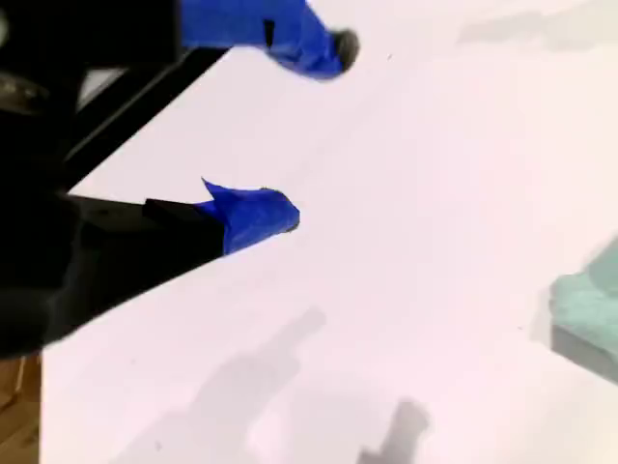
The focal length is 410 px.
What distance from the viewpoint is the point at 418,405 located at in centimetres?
16.0

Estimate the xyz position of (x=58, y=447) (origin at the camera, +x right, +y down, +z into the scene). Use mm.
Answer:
(-172, 156, 271)

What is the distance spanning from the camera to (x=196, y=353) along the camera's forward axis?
25.4 cm

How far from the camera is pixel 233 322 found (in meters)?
0.253

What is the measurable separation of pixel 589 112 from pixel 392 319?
0.143 m

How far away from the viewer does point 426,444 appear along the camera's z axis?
0.150 metres

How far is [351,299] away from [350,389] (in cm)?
4.8

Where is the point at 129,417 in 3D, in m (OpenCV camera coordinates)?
(-0.118, 0.125, 0.251)

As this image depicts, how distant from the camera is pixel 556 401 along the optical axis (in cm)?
13.7

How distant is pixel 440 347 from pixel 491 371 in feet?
0.071

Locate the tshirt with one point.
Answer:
[589, 301]

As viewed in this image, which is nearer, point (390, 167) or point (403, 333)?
point (403, 333)

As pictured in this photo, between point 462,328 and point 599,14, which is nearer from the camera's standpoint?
point 462,328

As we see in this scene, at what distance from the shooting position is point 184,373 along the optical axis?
0.816 feet

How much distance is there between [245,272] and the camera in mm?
279

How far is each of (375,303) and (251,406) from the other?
0.082 meters

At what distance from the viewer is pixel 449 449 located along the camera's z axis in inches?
5.71

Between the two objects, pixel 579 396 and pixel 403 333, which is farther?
pixel 403 333
